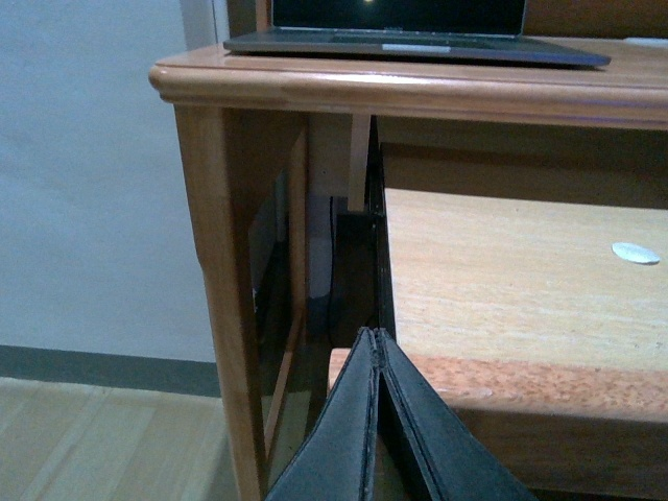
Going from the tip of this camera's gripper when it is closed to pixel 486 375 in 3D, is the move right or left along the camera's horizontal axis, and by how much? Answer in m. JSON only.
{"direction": "right", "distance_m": 0.043}

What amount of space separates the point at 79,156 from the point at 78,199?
0.08 meters

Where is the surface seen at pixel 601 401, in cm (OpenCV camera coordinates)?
(8.7, 4.7, 13.3)

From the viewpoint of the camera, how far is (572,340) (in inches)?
7.10

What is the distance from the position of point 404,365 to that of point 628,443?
104 millimetres

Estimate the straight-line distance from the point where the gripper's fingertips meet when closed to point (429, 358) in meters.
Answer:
0.06

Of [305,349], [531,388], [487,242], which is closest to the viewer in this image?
[531,388]

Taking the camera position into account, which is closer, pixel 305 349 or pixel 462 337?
pixel 462 337

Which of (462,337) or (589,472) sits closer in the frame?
(589,472)

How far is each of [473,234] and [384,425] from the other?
7.96 inches

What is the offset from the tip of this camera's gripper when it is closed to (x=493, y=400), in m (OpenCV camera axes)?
(0.043, 0.025, 0.032)

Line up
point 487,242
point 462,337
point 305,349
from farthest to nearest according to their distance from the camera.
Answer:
point 305,349
point 487,242
point 462,337

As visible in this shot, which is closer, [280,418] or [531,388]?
[531,388]

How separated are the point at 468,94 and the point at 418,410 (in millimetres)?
250

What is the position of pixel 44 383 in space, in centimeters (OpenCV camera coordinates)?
(-65.7, 28.9, 93.8)

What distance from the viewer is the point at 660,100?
26.6cm

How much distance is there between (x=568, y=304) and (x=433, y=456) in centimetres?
17.4

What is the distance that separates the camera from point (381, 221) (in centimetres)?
27.9

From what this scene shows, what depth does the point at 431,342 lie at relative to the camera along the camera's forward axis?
0.18m

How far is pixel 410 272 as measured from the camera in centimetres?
22.2

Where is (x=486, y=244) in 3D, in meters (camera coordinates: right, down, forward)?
(0.093, -0.007, 0.252)

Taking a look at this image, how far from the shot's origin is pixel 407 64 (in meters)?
0.31

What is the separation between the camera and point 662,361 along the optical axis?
0.562 feet

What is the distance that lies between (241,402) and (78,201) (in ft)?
1.49

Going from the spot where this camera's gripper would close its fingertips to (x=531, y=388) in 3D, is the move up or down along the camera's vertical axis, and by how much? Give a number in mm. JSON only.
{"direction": "down", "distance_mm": 22}

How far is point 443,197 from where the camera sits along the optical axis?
0.31 metres

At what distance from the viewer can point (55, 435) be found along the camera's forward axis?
2.744 ft
